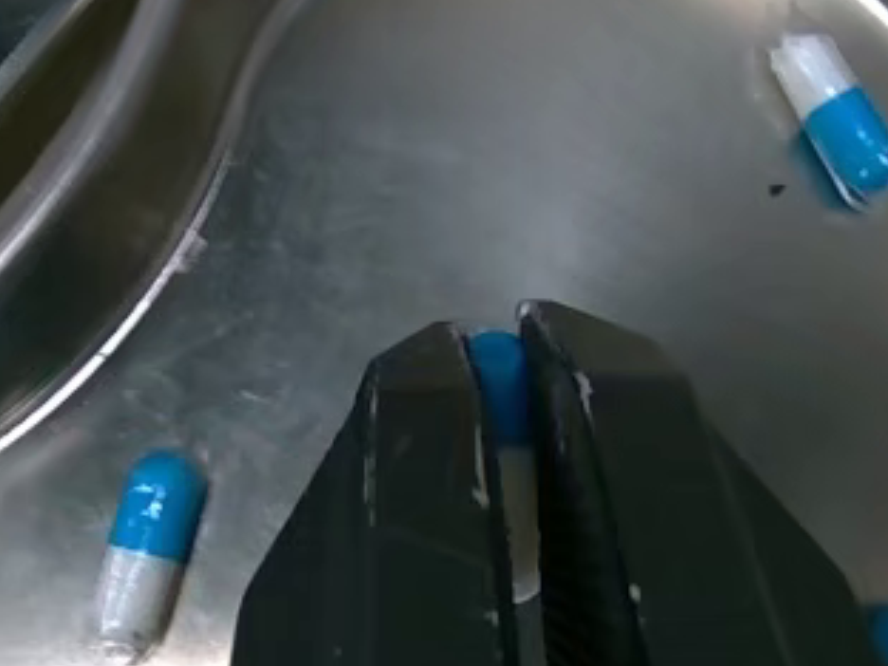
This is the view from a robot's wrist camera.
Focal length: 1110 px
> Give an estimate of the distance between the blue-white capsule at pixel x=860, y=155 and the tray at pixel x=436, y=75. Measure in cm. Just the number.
5
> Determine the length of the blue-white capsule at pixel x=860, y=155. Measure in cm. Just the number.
2
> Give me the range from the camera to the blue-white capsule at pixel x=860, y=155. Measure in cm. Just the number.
12
